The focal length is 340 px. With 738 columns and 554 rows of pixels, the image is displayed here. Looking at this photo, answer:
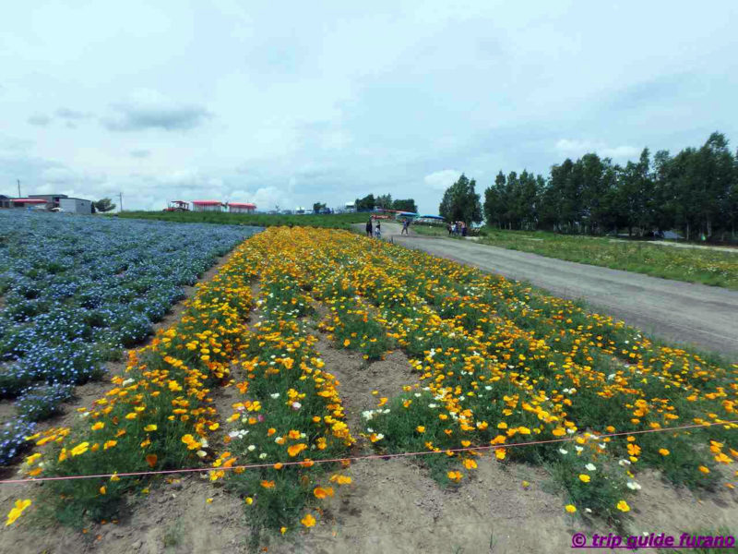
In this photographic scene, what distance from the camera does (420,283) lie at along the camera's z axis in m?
10.1

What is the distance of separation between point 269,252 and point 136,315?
8.39m

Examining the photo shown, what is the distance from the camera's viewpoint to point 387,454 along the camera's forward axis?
140 inches

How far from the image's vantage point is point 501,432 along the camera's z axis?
3.87m

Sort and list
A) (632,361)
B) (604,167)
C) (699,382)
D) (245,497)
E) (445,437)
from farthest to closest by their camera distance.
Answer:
(604,167) > (632,361) > (699,382) > (445,437) > (245,497)

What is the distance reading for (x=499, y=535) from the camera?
2.72 meters

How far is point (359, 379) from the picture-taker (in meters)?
5.21

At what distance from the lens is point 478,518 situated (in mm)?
2869

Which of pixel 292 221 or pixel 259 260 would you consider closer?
pixel 259 260

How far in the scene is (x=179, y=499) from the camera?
2.84 meters

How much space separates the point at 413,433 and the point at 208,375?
2882mm

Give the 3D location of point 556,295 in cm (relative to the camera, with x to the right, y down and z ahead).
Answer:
(586, 56, 1069)

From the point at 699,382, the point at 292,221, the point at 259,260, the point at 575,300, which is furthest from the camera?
the point at 292,221

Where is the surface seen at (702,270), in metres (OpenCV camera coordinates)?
(14.87, -0.27, 15.28)

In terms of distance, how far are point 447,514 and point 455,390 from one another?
181 cm

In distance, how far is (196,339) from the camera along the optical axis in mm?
5184

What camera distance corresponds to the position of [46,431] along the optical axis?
3.43 metres

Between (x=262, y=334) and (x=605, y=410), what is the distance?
197 inches

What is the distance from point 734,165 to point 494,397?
5345 cm

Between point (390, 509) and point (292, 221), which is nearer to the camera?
point (390, 509)

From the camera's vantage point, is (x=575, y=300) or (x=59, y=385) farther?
(x=575, y=300)

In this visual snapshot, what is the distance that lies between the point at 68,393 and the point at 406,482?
4.05 m

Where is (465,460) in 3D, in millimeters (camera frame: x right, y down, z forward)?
(946, 1797, 3361)
